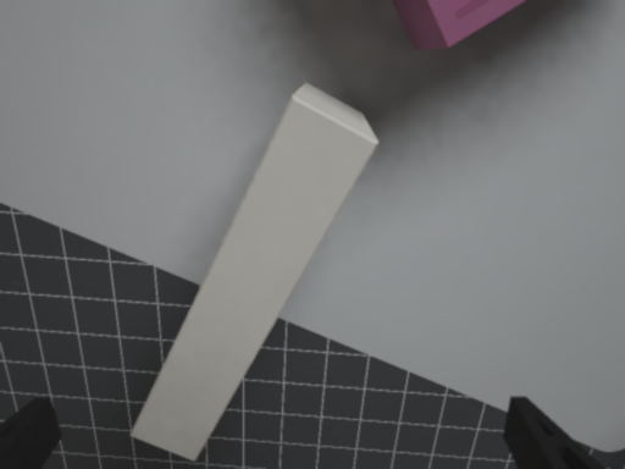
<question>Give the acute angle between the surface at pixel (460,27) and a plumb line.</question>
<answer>approx. 90°</answer>
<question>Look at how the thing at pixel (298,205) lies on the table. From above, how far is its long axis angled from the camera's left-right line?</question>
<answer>approx. 63°</answer>
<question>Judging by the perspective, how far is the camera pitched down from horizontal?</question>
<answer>approx. 68°</answer>
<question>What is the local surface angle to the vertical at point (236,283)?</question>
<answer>approx. 90°</answer>
